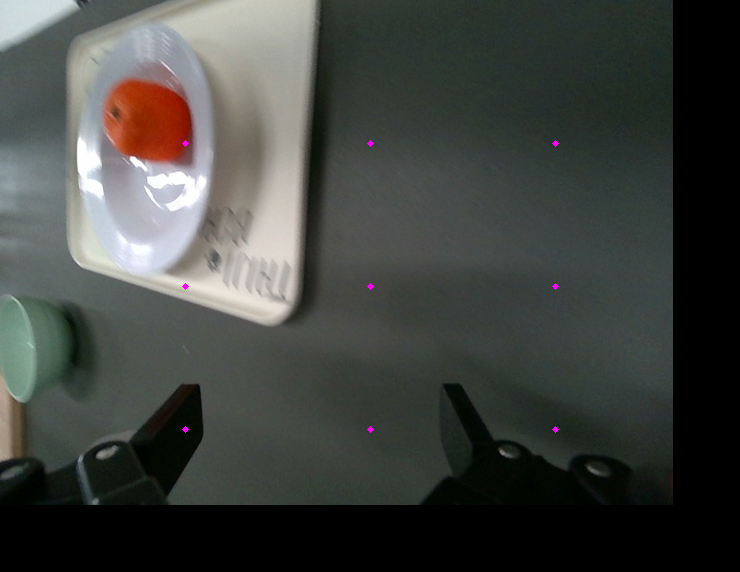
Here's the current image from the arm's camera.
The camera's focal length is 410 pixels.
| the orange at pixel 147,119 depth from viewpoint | 33.5 centimeters. |
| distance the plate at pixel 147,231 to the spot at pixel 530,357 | 37.3 centimeters. |
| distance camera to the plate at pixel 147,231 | 42.1 centimeters. |
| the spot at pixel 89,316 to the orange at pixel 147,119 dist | 30.7 centimeters. |
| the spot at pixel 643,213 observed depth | 18.9 centimeters. |
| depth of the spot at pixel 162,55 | 35.1 centimeters. |
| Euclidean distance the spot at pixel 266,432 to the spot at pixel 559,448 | 22.3 centimeters. |
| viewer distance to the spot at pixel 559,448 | 21.4 centimeters. |
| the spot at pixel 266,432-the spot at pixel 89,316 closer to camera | The spot at pixel 266,432. |
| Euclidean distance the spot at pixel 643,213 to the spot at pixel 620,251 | 2.0 centimeters. |
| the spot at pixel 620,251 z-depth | 19.5 centimeters. |
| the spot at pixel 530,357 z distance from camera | 22.0 centimeters. |
